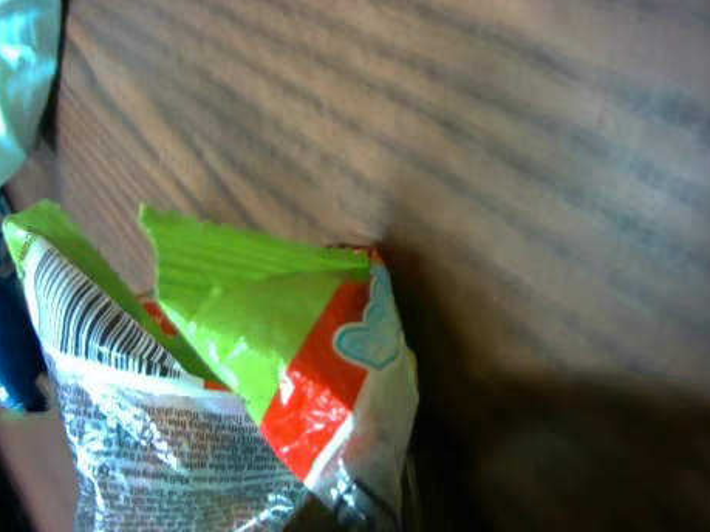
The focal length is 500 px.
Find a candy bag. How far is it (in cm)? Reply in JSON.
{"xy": [279, 306], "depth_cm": 6.8}
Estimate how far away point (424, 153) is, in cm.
8.1
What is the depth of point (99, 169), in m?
0.156
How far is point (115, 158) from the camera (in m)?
0.148
